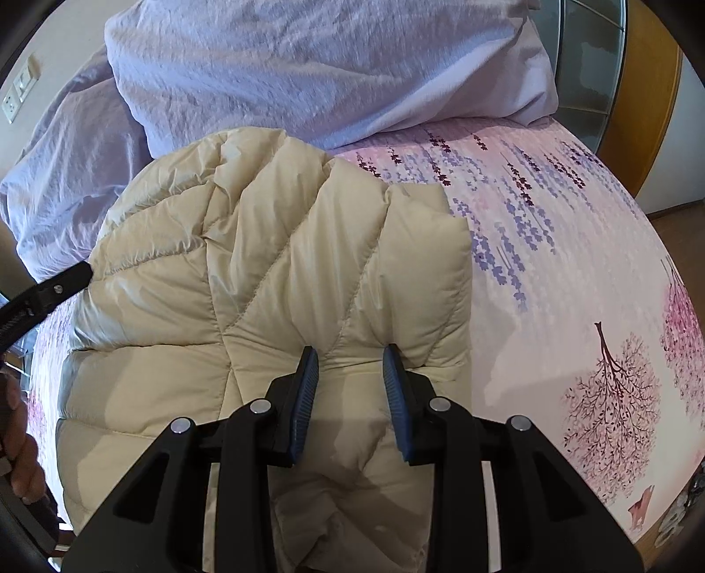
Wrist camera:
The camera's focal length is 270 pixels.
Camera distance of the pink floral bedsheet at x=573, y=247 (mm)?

184 mm

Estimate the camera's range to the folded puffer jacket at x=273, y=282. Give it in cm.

11.3 cm

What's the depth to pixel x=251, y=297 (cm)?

11.4 cm

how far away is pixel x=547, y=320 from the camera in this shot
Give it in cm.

16.2 cm

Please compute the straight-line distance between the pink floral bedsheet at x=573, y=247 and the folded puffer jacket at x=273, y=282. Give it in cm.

24.8 cm

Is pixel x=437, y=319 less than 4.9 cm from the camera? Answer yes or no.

no

